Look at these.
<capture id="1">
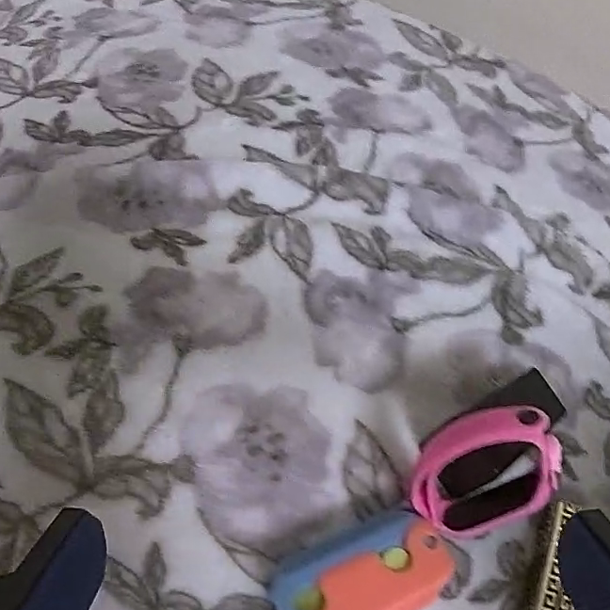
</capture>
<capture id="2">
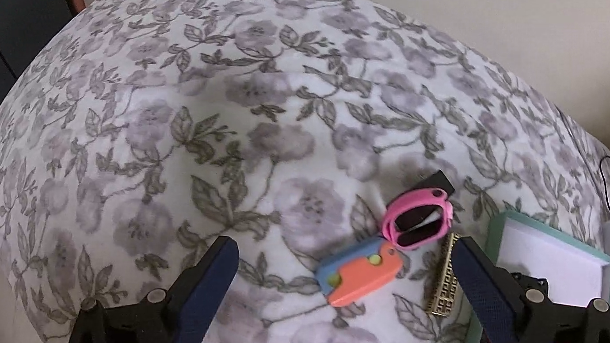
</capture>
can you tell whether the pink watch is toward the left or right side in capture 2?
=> right
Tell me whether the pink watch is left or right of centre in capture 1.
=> right
